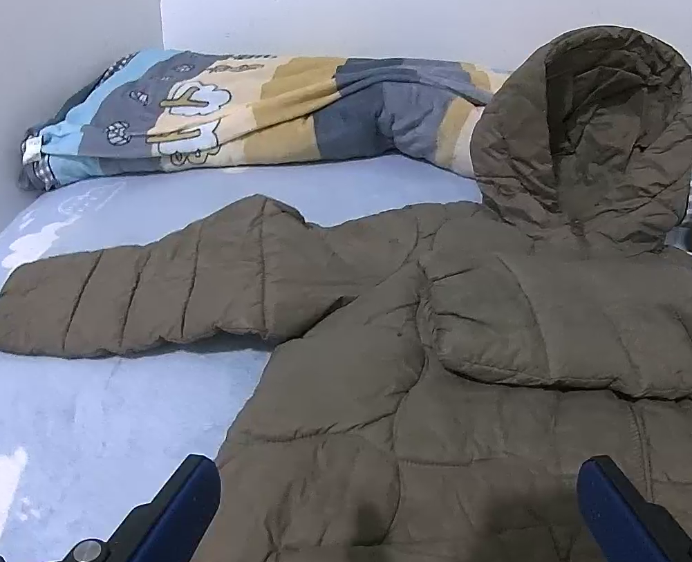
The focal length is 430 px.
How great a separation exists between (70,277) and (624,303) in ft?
1.78

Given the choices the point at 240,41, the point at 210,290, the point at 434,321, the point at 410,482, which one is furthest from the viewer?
the point at 240,41

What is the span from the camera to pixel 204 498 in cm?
9.4

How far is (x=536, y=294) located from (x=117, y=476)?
328mm

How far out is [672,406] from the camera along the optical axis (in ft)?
0.74

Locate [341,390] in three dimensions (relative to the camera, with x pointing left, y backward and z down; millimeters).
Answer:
(4, -254, 67)

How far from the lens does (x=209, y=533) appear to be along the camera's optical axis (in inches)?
7.29

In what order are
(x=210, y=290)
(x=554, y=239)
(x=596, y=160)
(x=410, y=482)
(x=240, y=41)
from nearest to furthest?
(x=410, y=482)
(x=210, y=290)
(x=554, y=239)
(x=596, y=160)
(x=240, y=41)

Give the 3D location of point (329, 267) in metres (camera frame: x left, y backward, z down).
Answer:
(0.013, -0.344, -0.011)

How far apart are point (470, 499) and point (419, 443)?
1.72 inches

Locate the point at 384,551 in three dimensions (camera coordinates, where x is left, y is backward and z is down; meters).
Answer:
(-0.015, -0.175, 0.131)

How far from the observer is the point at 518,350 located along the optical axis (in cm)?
24.5

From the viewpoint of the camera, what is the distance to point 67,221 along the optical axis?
0.56 m

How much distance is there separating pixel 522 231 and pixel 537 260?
0.09m

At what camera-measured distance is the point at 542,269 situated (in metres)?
0.31

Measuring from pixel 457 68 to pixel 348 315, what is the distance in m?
0.58

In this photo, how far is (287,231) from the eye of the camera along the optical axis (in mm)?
365

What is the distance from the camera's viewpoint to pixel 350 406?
245mm

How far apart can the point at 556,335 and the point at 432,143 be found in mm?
391

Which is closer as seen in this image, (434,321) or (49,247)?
(434,321)

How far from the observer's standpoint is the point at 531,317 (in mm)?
266

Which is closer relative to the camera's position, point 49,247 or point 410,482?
point 410,482
